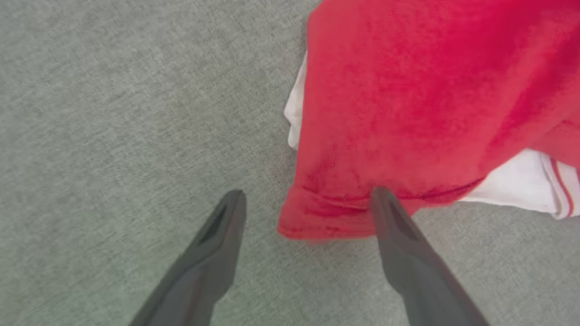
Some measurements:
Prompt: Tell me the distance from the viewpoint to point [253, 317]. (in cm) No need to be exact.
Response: 13 centimeters

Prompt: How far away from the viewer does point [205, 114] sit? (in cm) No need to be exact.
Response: 13 centimeters

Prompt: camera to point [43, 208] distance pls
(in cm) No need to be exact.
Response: 13 centimeters

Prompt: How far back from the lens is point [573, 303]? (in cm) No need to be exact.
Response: 14 centimeters

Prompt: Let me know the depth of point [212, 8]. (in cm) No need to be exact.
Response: 14 centimeters

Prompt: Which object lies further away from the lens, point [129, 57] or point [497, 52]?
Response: point [129, 57]

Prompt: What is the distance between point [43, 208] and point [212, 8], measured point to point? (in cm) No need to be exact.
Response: 10 centimeters

